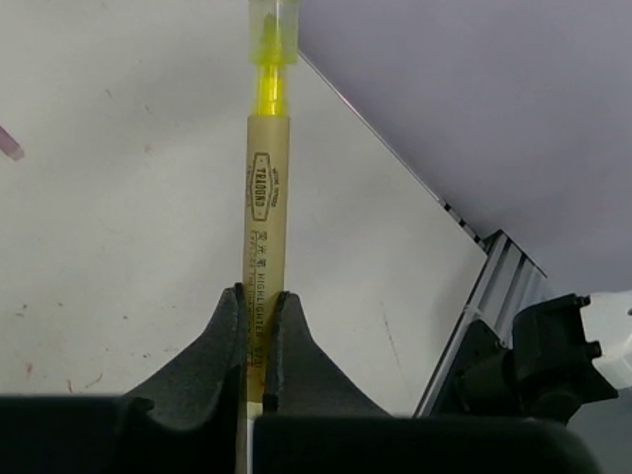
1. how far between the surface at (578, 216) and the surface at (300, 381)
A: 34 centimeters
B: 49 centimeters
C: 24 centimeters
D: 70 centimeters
D: 70 centimeters
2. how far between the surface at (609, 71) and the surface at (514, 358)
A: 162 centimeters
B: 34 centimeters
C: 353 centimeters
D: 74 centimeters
B: 34 centimeters
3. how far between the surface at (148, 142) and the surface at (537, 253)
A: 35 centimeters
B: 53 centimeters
B: 53 centimeters
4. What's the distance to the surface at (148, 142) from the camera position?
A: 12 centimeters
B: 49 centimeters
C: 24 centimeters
B: 49 centimeters
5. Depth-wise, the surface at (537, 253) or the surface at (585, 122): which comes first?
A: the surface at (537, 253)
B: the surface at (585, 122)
B: the surface at (585, 122)
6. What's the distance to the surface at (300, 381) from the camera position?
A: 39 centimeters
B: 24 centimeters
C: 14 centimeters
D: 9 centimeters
D: 9 centimeters
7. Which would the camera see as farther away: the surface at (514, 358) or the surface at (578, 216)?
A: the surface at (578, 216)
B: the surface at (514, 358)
A: the surface at (578, 216)
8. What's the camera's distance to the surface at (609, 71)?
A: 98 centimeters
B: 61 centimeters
B: 61 centimeters
